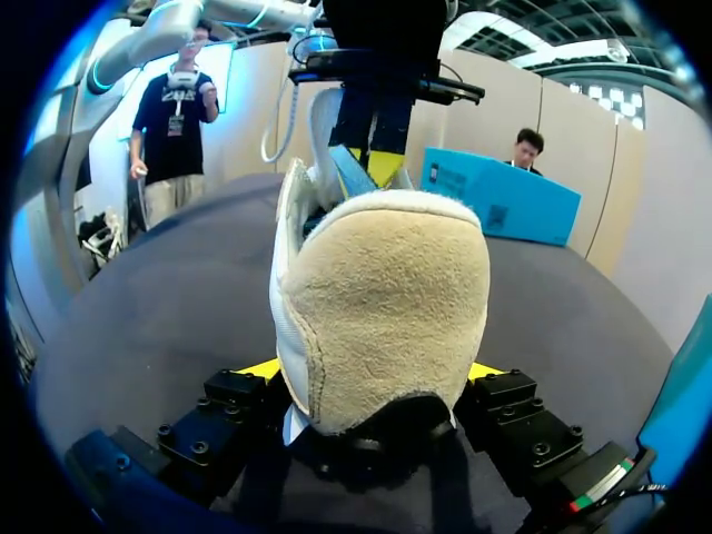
Question: What's the camera depth reading for the spot at pixel [257, 157] (m)? Just the number.
Answer: 1.67

Question: depth from camera for the spot at pixel [235, 231]
Answer in m. Just the number.
Answer: 0.31

Question: the depth at the spot at pixel [259, 117] (m)? Just the number.
Answer: 1.49

Question: Which is closer: the spot at pixel [205, 318], the spot at pixel [504, 141]?
Answer: spot at pixel [205, 318]

